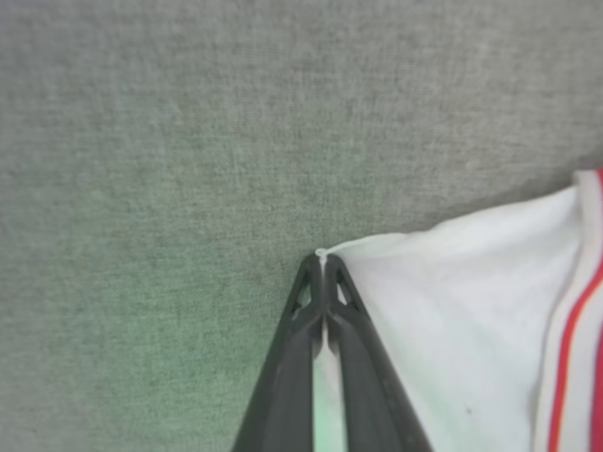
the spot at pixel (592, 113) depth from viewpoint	8.7 cm.
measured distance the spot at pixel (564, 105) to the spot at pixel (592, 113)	1.2 cm.
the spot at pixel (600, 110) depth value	8.7 cm.
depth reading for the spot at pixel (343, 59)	8.1 cm.
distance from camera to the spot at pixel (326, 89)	8.3 cm.
